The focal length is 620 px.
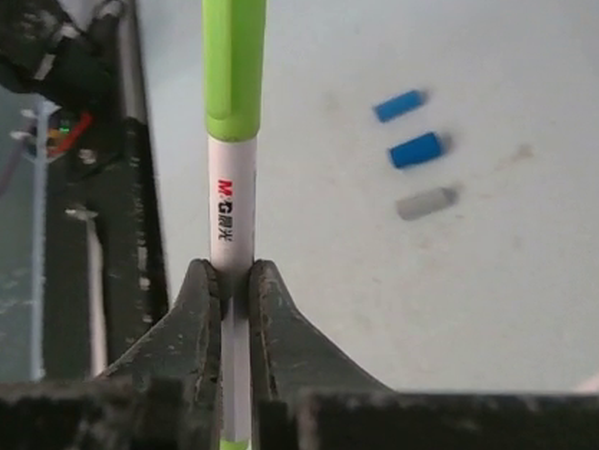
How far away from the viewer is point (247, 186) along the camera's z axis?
13.1 centimetres

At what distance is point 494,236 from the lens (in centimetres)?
36.7

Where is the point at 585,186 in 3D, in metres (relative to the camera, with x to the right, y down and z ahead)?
(0.155, -0.022, 0.352)

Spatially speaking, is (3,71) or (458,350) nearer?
(458,350)

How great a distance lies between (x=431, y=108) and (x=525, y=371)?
0.579 feet

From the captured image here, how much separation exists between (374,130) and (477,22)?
0.326 ft

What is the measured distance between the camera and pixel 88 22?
665 millimetres

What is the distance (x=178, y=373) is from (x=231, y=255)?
2.31 inches

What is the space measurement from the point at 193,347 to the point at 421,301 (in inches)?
11.67

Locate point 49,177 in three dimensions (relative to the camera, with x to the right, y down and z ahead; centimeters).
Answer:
(-25.2, -4.8, 59.9)

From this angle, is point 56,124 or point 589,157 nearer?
point 589,157

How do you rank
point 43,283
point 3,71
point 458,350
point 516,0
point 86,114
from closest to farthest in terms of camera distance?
point 458,350
point 516,0
point 3,71
point 43,283
point 86,114

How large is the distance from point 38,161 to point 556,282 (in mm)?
502

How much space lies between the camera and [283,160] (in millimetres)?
464

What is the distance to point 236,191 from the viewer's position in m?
0.13

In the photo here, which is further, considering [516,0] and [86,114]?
[86,114]

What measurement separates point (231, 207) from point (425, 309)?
25.9 cm

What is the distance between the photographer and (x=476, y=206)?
1.242 feet

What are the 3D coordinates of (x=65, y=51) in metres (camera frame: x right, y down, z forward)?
(-0.214, -0.159, 0.541)

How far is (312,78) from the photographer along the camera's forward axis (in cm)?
47.9

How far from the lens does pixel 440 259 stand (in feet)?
1.24

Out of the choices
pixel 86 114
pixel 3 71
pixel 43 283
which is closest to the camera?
pixel 3 71

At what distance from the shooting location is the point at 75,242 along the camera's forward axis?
0.54 m
